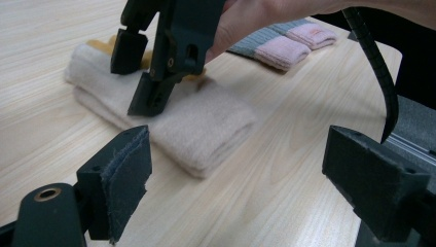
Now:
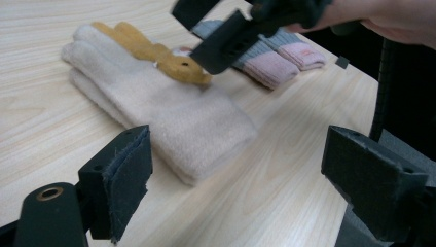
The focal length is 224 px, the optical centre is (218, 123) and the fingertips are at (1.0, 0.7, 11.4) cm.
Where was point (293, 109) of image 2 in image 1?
[308, 87]
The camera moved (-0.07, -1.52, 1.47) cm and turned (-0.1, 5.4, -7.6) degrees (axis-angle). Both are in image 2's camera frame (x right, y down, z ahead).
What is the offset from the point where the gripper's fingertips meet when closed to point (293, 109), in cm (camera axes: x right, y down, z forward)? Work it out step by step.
In image 1: (308, 87)
Lens distortion: small
With the camera's turn undone = (308, 87) rotated by (0.1, -5.4, 7.6) degrees = (288, 98)
Parallax in y = 98 - 109 = -11 px
Pixels from centre = 98 - 123 = -25 px
Depth = (focal length · move down - pixels from centre · move ahead) / parallax = (224 · (-1.52) - (-25) · 1.47) / (-11) = (-340.48 - (-36.75)) / (-11) = -303.73 / (-11) = 27.6 cm
Right of the camera = (x - centre x) · depth / focal length = (293 - 218) · 27.6 / 224 = 9.2 cm
Down from the camera = (y - centre y) · depth / focal length = (109 - 123) · 27.6 / 224 = -1.7 cm
Offset = (right, down, depth) - fingertips = (9.2, -1.7, 27.6) - (1.0, 0.7, 11.4) = (8.2, -2.4, 16.2) cm
Would closing now pinch that exact spot? no
